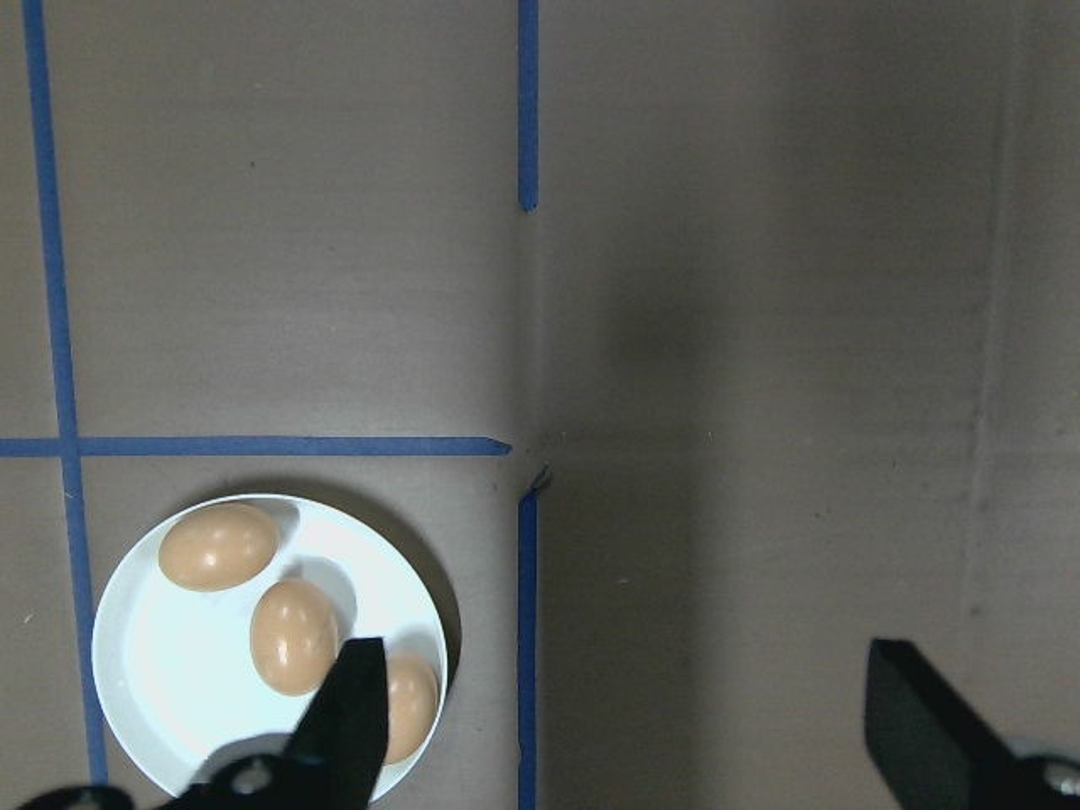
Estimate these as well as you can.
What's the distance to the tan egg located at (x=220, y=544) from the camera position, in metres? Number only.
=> 0.372
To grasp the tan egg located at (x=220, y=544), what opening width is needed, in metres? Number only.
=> 0.039
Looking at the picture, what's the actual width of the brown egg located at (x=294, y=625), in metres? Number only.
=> 0.042
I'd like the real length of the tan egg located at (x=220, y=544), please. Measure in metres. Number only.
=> 0.056
